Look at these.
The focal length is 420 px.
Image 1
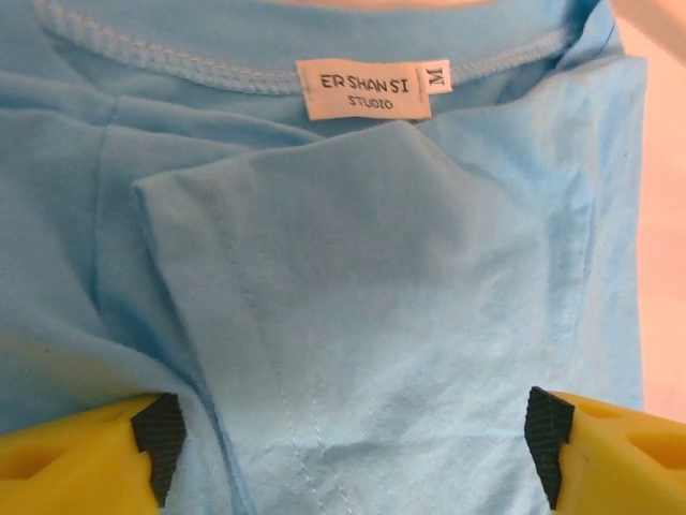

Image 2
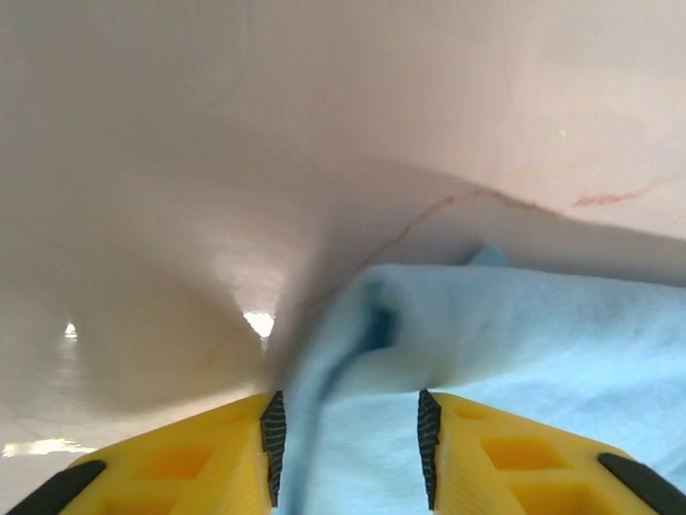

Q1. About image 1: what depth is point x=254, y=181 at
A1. 4.2 inches

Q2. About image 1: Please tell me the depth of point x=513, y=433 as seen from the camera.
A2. 6.0 inches

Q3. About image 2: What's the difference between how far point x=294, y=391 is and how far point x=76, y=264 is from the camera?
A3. 1.1 inches

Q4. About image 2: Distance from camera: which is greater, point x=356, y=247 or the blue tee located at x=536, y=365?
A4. the blue tee located at x=536, y=365

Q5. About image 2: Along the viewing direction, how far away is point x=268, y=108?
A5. 2.8 inches

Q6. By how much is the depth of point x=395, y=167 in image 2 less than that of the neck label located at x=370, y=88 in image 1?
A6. 1.5 inches

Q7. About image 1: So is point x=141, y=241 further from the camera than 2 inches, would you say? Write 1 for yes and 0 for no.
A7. 1

